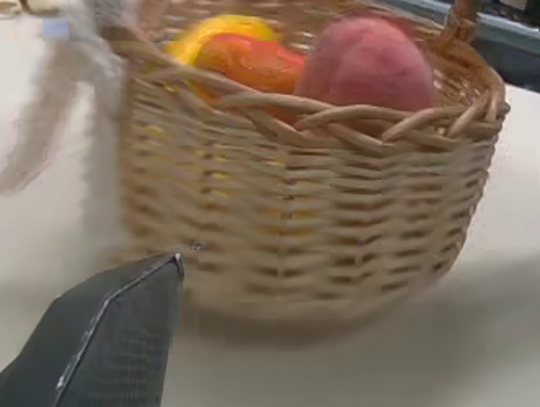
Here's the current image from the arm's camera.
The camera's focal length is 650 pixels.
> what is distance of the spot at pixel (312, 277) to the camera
It's roughly 25.4 cm from the lens.
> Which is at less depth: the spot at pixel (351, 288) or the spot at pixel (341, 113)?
The spot at pixel (341, 113), it seems.
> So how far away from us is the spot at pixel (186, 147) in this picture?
Estimated at 24.0 cm.
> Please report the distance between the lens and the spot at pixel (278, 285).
25.6 cm, roughly.
